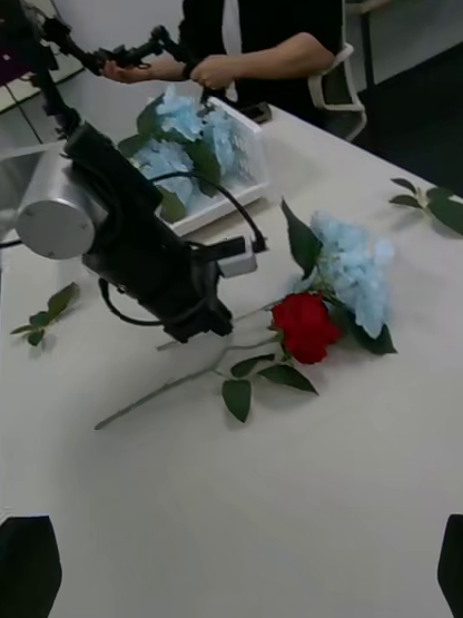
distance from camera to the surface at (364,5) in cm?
roughly 160.9 cm
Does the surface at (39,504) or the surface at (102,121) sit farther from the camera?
the surface at (102,121)
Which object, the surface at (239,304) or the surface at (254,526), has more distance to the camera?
the surface at (239,304)
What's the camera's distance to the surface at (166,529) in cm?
roughly 41.6 cm
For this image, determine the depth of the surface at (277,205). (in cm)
roughly 75.8 cm
